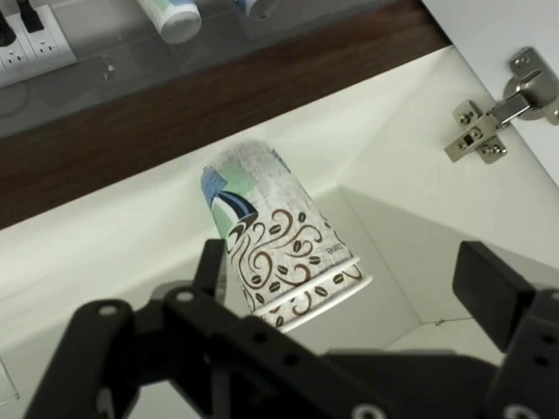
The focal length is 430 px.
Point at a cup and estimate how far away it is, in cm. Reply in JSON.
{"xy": [317, 294], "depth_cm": 26.0}
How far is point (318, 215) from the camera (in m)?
0.29
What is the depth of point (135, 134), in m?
0.28
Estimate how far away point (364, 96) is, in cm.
35.6
